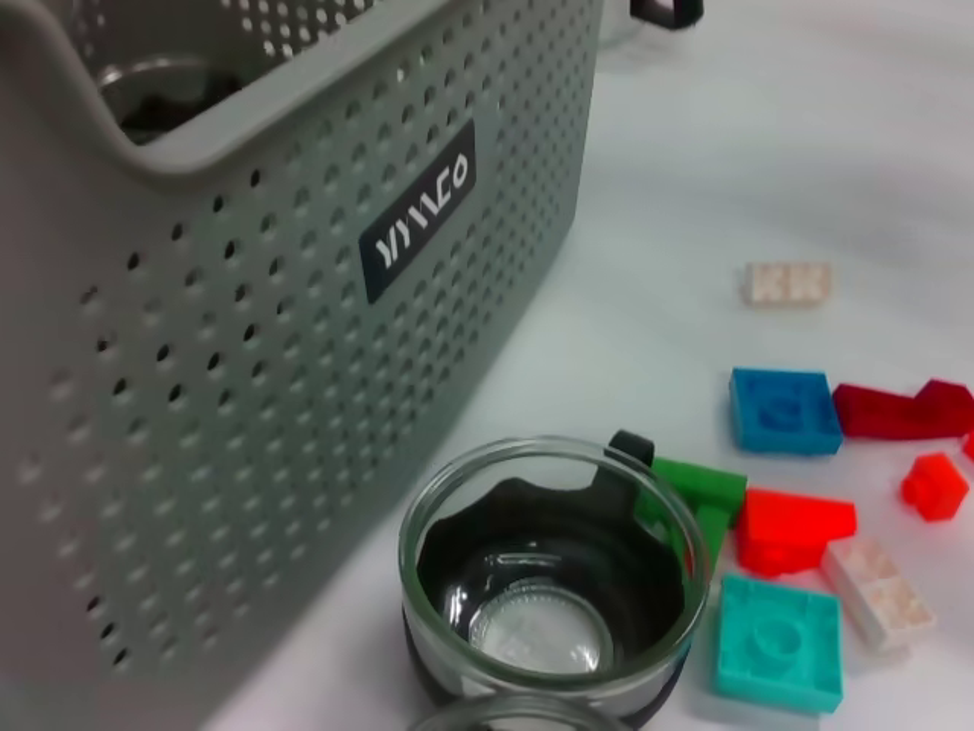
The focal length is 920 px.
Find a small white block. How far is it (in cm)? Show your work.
Location: (891, 616)
Edges: (849, 611), (898, 573)
Size in pixels = √((898 − 849)² + (611 − 573)²) = 62 px
Physical size ≈ 1.8 cm
Depth = focal length × physical size ÷ size in pixels = 920 × 1.8 ÷ 62 = 26.7 cm
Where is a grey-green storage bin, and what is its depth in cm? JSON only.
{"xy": [241, 358], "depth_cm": 18.9}
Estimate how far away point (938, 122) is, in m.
0.482
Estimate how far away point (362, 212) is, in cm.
21.0
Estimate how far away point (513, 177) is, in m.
0.290
